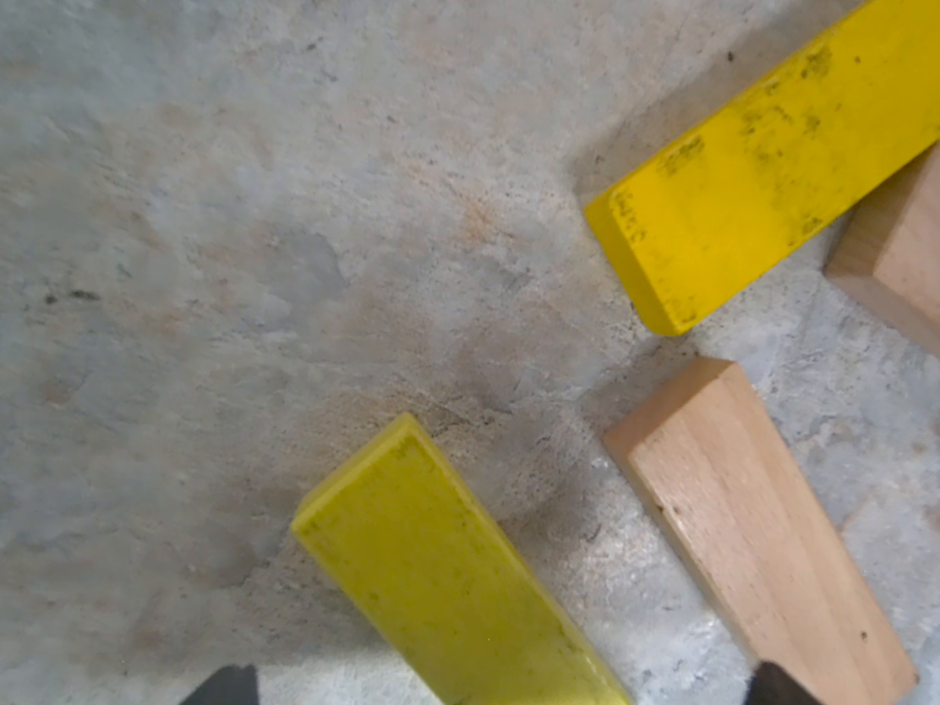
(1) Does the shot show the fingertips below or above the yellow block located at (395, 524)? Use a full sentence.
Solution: In the shot, the fingertips are below the yellow block located at (395, 524).
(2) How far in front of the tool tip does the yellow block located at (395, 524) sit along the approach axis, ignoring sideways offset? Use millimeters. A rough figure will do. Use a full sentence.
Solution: The axial distance from the jaws to the yellow block located at (395, 524) is 17 millimeters.
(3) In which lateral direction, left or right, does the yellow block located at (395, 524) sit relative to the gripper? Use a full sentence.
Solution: The lateral correction needed for the yellow block located at (395, 524) is to the left.
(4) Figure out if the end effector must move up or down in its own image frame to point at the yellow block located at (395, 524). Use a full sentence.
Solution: In the gripper's camera frame, the direction toward the yellow block located at (395, 524) is up.
